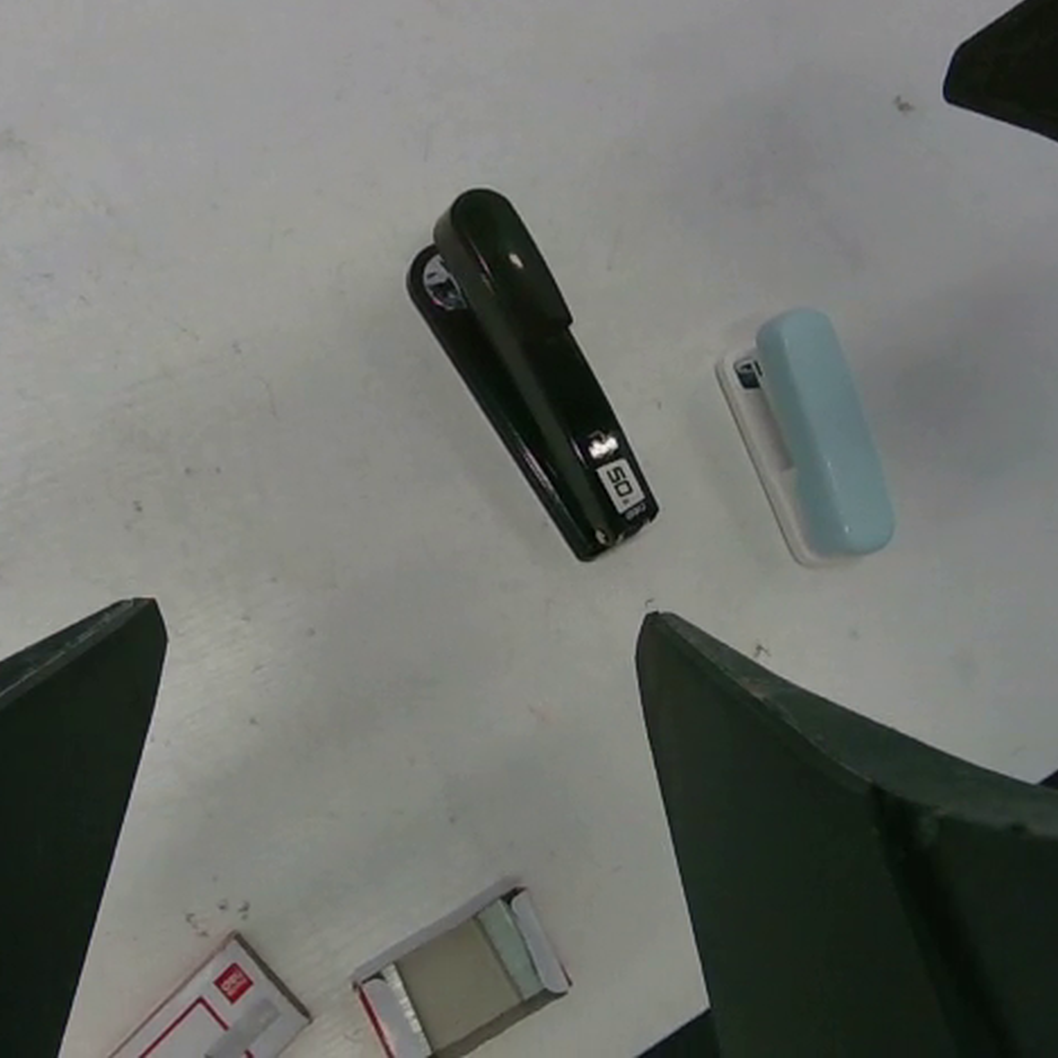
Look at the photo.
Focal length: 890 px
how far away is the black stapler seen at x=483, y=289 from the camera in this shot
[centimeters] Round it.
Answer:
Approx. 33 centimeters
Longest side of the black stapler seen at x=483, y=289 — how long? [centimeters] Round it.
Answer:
Approx. 14 centimeters
